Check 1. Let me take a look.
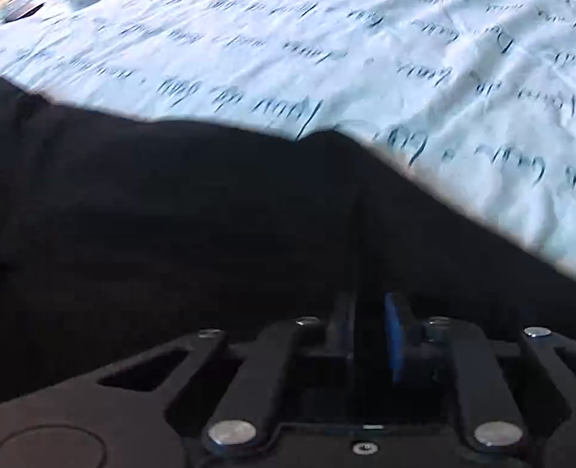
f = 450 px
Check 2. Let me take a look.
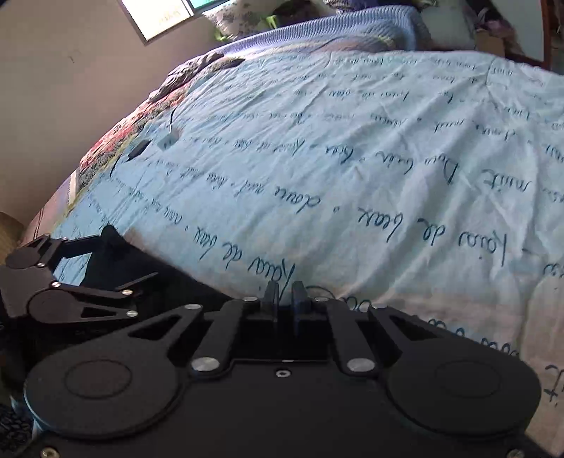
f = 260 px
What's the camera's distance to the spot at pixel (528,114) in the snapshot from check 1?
I'd say 8.3 inches.
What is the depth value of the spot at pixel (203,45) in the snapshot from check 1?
It's roughly 13.1 inches from the lens.
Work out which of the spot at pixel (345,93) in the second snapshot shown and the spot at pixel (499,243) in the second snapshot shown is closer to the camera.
The closer one is the spot at pixel (499,243) in the second snapshot shown.
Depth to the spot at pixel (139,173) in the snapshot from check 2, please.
The depth is 17.8 inches.
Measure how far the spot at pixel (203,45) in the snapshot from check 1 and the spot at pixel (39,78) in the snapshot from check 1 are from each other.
Estimated: 6.6 inches.
